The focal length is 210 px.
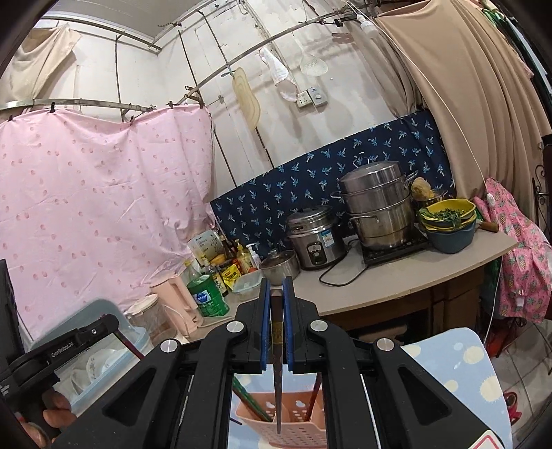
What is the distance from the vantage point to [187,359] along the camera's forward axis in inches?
2.51

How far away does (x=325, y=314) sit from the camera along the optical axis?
65.0 centimetres

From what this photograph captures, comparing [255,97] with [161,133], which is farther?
[161,133]

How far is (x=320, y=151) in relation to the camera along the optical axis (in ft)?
3.468

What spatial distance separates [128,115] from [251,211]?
1.000 metres

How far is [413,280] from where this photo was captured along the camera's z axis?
0.578 metres

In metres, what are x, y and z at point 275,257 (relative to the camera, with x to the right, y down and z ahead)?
(-0.010, 0.117, 1.000)

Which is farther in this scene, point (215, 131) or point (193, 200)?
point (215, 131)

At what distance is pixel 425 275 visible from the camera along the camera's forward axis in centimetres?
57.2

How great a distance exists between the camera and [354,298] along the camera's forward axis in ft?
2.116

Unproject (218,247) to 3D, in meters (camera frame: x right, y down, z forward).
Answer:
(-0.375, 0.097, 1.322)

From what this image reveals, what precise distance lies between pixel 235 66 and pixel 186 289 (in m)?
1.259

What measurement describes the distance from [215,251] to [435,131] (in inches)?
56.84

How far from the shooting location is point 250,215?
4.298 ft

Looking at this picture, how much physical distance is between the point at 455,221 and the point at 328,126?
87.3cm

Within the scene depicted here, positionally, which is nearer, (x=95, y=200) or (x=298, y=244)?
(x=95, y=200)

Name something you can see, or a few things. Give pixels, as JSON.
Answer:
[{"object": "blue polka-dot table", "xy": [459, 373]}, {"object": "dark brown chopstick", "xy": [277, 373]}]

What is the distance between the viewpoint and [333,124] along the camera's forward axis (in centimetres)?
109.8
